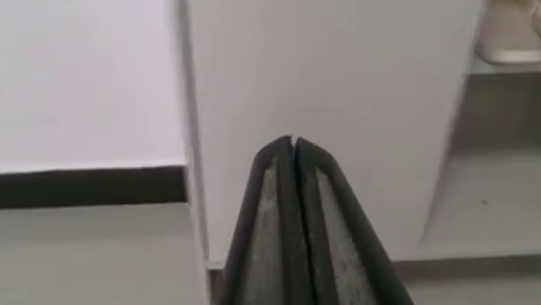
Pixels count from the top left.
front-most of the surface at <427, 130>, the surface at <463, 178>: The surface at <427, 130>.
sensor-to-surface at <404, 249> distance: 26.5 inches.
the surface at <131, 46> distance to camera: 30.9 inches.
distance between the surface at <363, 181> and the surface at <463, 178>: 9.9 inches.
